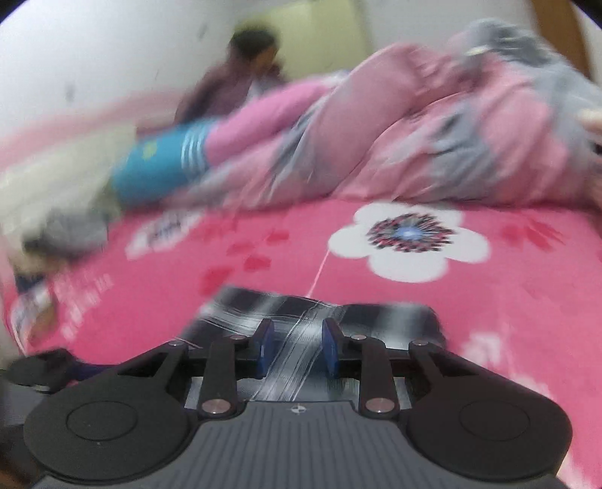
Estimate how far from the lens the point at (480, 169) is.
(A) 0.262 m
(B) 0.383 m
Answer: (B) 0.383 m
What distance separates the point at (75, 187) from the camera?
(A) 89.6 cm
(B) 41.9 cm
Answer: (A) 89.6 cm
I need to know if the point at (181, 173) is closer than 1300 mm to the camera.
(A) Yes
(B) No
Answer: (A) Yes
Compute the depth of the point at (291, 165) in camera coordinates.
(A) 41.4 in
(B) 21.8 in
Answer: (B) 21.8 in
